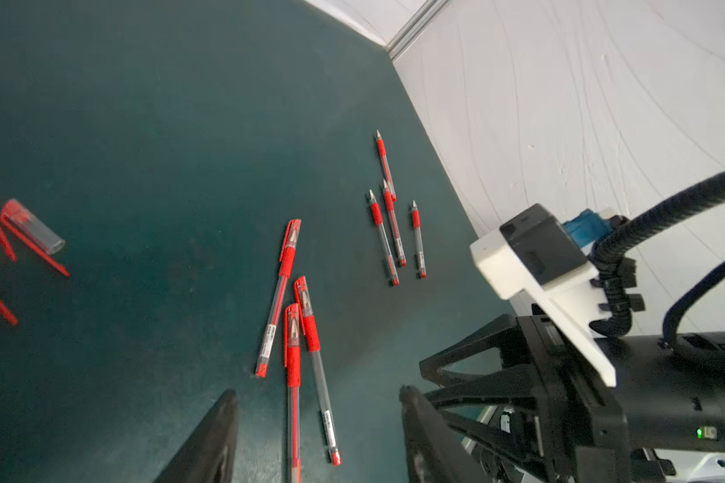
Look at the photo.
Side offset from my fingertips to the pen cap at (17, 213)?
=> left: 17.8 cm
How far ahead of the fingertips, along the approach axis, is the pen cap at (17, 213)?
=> 10.0 cm
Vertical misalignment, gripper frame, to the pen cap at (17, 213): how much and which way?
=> up: 2.1 cm
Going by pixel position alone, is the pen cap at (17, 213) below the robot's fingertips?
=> no
